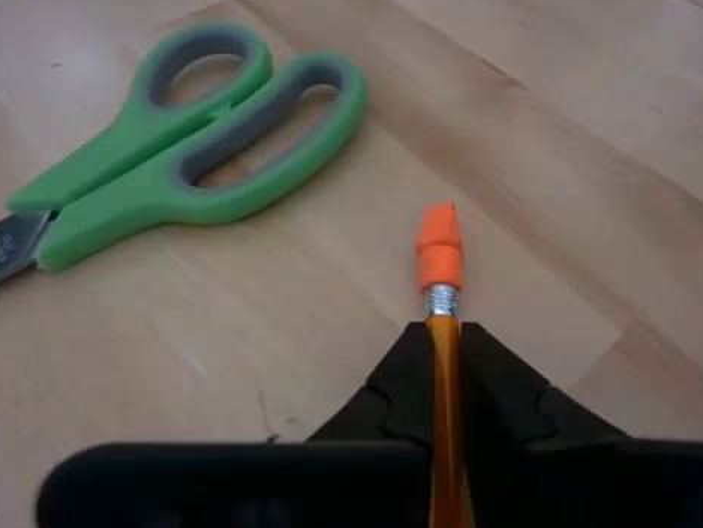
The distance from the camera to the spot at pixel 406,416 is 65 millimeters.
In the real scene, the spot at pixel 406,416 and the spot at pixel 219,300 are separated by 48 millimeters, point to point.
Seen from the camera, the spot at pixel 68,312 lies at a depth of 98 millimeters.
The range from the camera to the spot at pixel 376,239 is 102 millimeters.
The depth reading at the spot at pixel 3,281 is 103 millimeters.
